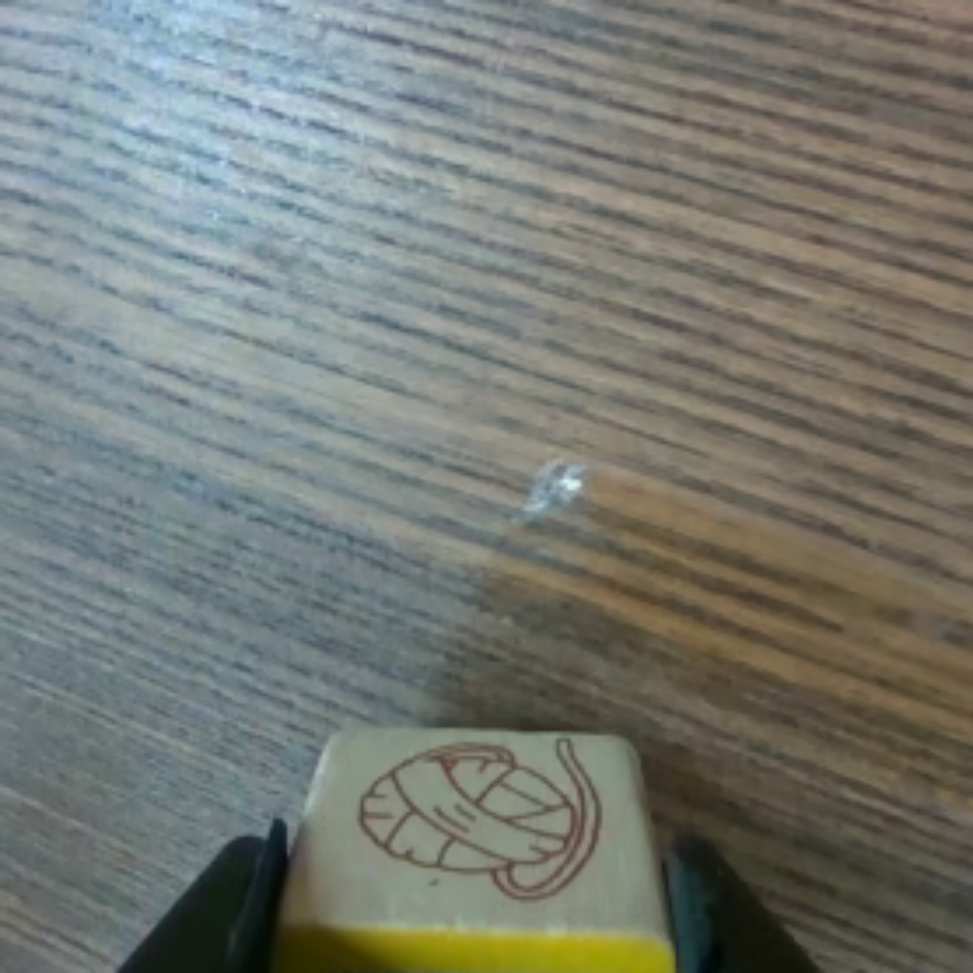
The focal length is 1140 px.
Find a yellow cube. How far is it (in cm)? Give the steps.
Position in the image: (474, 932)
Edge pixels: (278, 920), (666, 920)
Apparent span = 666 - 278 = 388 px
Physical span: about 2.7 cm
Depth = focal length * physical span / apparent span = 1140 * 2.7 / 388 = 7.9 cm
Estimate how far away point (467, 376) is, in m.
0.114
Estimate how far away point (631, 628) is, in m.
0.112
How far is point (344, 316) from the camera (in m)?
0.117
